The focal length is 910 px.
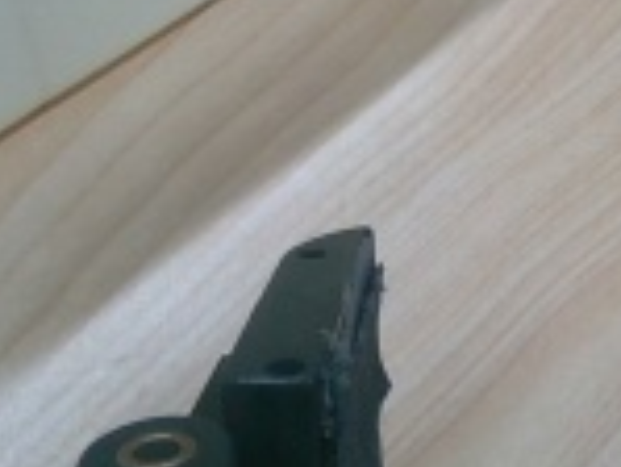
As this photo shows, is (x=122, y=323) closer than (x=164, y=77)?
Yes

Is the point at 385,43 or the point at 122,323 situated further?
the point at 385,43

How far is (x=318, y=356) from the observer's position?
8.4 cm

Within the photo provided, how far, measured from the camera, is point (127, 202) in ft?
0.639

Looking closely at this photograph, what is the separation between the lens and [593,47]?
0.742 ft

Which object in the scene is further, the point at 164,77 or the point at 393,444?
the point at 164,77

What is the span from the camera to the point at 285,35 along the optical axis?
0.723 ft

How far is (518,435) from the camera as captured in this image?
172 mm

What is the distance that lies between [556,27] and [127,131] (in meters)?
0.108

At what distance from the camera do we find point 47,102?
0.202 meters

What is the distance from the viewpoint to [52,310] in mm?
182

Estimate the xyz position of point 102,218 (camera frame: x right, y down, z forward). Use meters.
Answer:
(-0.040, -0.002, 0.192)

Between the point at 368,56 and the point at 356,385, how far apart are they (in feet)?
0.457

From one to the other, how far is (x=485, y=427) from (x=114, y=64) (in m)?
0.113

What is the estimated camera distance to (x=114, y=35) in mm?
202

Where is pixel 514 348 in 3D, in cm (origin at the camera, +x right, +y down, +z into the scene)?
(4.2, 2.4, 18.2)

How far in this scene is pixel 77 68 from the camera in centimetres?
20.0

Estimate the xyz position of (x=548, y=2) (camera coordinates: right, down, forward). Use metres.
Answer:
(0.062, -0.060, 0.232)

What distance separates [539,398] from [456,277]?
0.103 feet

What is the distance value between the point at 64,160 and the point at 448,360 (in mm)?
88

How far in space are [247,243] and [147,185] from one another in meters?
0.024
